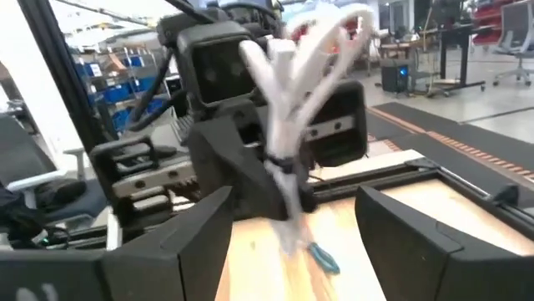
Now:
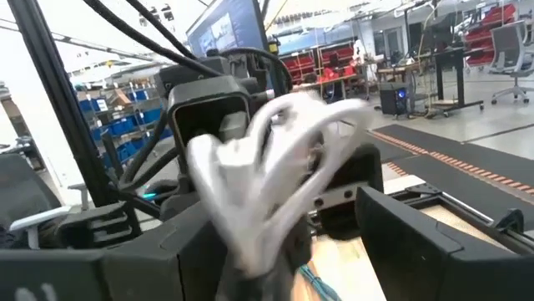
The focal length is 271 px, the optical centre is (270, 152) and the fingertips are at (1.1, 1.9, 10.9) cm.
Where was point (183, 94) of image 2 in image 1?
[195, 35]
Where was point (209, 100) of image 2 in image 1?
[220, 40]
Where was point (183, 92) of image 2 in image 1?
[194, 33]
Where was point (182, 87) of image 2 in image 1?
[191, 29]
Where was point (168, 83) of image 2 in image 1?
[168, 31]
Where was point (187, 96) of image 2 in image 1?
[199, 36]
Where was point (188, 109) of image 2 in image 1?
[201, 49]
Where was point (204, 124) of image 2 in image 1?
[215, 65]
